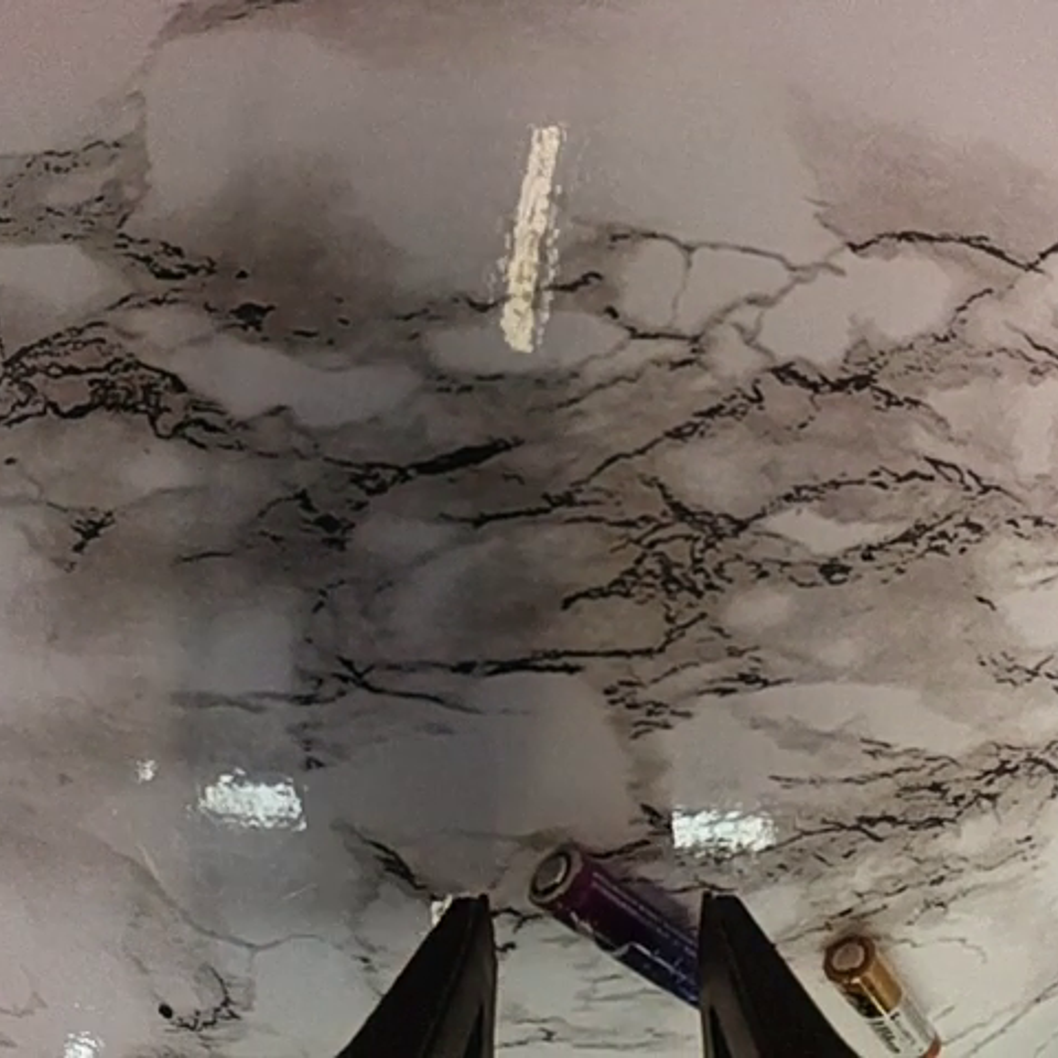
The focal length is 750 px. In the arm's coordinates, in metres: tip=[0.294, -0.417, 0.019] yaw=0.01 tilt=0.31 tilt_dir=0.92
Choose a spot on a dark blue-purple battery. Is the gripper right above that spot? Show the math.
Dark blue-purple battery: pixel (571, 887)
Where the gripper would land: (587, 901)
Error right in the image ≈ -0.002 m
Error up in the image ≈ 0.003 m
Image right, in the arm's axes = (cos(yaw), sin(yaw)) = (cos(0.01), sin(0.01)) = (1.000, 0.010)
Image up, in the arm's axes = (-sin(yaw), cos(yaw)) = (-0.010, 1.000)
Move = error right · image right + error up · image up = -0.002 · (1.000, 0.010) + 0.003 · (-0.010, 1.000) = (-0.002, 0.003) m
Target = tip + move = (0.294, -0.417) + (-0.002, 0.003) = (0.292, -0.414) m
Distance to move = √((-0.002)² + 0.003²) = 0.004 m
Lined up (within 0.02 m)? 0.004 < 0.02, so yes
